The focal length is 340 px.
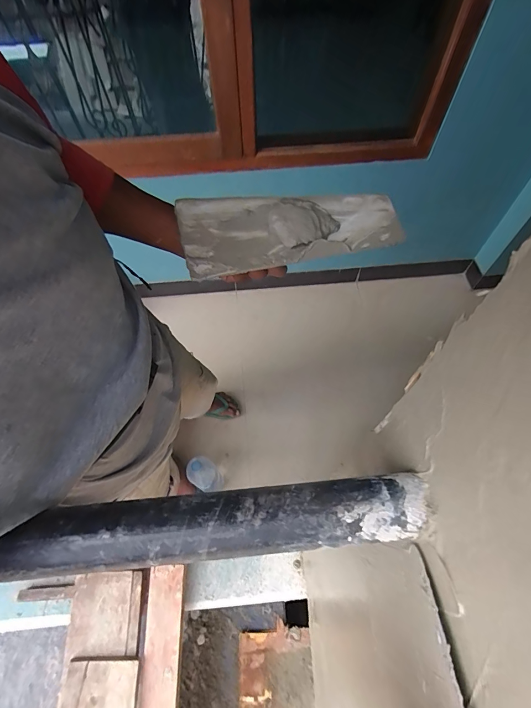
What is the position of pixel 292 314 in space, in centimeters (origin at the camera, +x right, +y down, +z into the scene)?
(13.3, -19.6, 169.8)

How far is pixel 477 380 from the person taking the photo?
0.185 meters

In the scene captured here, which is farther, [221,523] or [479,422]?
[221,523]

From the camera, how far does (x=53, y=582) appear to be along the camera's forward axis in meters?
1.027

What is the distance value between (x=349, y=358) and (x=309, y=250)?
3.942ft

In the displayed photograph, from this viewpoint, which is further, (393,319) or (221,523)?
(393,319)

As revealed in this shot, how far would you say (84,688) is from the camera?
0.895 m

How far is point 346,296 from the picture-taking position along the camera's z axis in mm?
1683

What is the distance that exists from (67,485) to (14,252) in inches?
7.03

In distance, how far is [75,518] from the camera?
0.240 metres

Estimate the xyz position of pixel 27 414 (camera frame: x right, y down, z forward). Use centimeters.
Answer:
(-16.4, 4.1, 23.6)

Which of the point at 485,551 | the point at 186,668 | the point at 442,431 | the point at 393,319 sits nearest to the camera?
the point at 485,551

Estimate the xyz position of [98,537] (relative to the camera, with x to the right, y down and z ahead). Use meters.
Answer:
(-0.112, 0.124, 0.230)

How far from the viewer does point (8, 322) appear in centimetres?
20.5

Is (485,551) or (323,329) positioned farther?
(323,329)

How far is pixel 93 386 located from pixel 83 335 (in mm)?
55

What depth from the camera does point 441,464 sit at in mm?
226

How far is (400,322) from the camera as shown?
5.007ft

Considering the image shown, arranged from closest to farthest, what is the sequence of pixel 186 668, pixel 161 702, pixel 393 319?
pixel 161 702 < pixel 186 668 < pixel 393 319

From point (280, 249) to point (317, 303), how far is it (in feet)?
4.266

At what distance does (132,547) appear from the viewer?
22.9 centimetres

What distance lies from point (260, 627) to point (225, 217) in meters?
1.312

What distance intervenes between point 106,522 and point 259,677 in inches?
49.27
